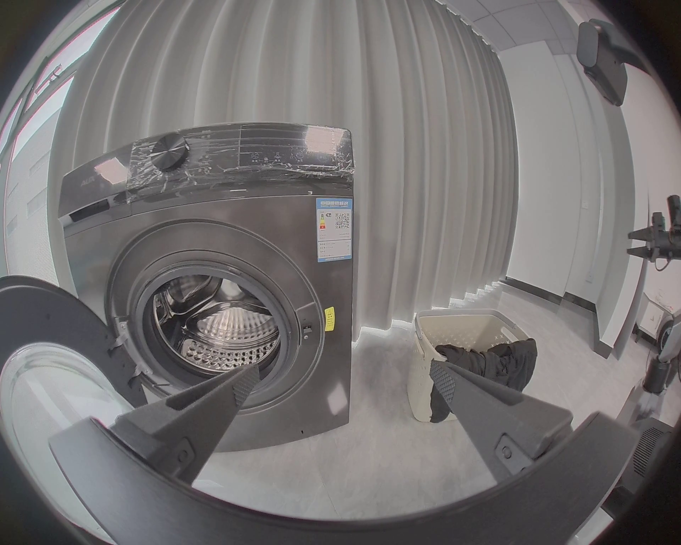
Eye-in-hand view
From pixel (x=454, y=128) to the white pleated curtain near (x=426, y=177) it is 465 mm.
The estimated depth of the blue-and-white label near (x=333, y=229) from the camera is 312 mm.
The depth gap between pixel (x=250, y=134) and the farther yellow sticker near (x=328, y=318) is 144 mm.
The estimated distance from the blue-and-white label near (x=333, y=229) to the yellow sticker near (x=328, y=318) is 175 mm.
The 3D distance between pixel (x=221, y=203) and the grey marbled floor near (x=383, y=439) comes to 775 mm.
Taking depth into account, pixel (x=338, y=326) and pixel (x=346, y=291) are 79 mm apart.
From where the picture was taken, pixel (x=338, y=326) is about 378 mm away.
